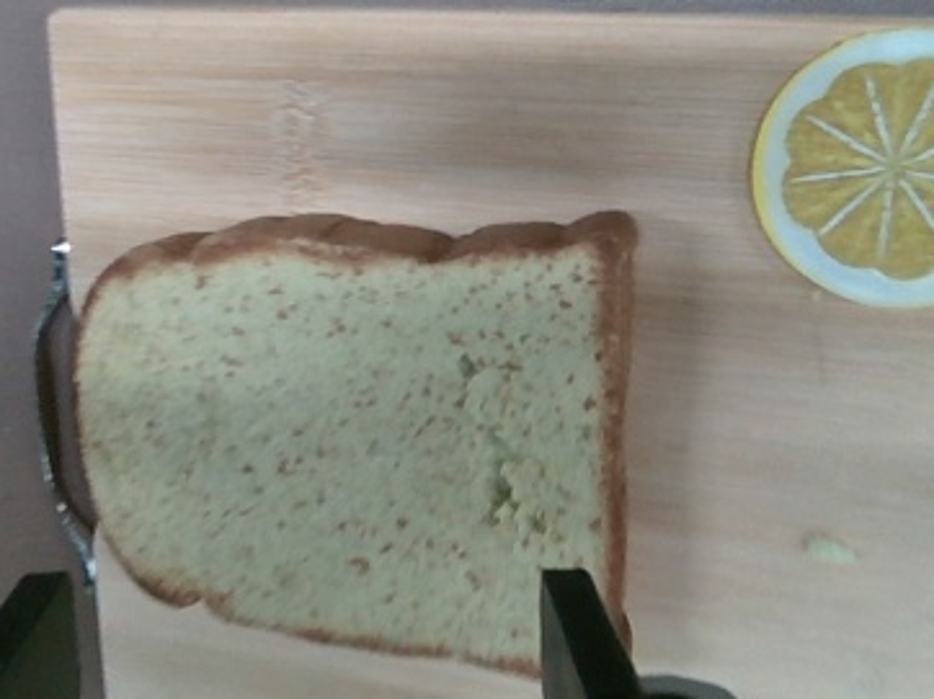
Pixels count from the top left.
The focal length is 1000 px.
(1) How far is the lemon slice @ (912, 171) from the end effector fingertips (mm)? Answer in JSON.
Solution: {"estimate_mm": 148}
(2) The gripper should point straight at the bread @ (349, 426). How far must it move in each in-plane direction (mm)? Answer in JSON. Count right and down as positive.
Solution: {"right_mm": 5, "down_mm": -5}
(3) How far in the gripper's pointing direction does the bread @ (349, 426) lie beyond the fingertips (mm)? Answer in JSON.
Solution: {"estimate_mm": 80}
